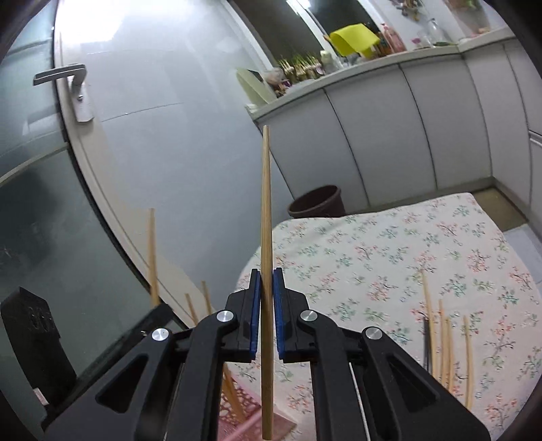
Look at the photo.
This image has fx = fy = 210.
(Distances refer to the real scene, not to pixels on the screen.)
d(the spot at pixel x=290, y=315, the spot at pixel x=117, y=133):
24 inches.
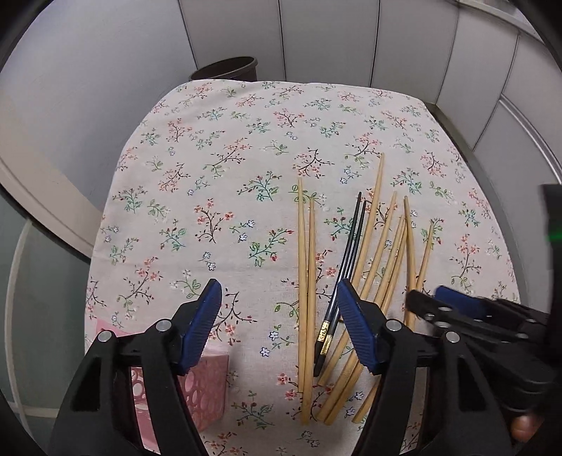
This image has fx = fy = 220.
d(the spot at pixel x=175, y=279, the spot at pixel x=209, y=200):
4 inches.
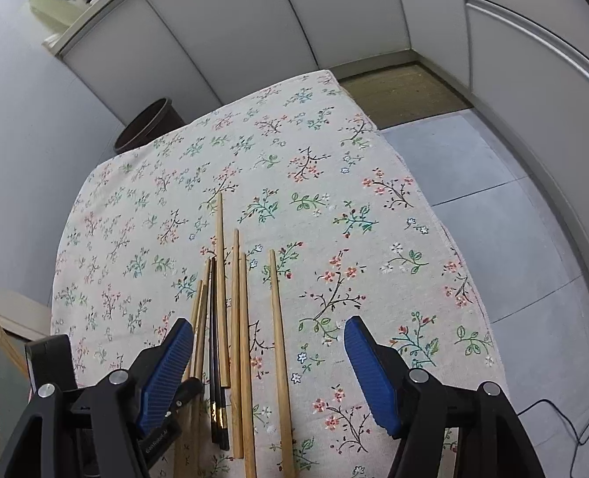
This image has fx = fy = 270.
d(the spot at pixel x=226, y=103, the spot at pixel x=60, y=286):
35 inches.
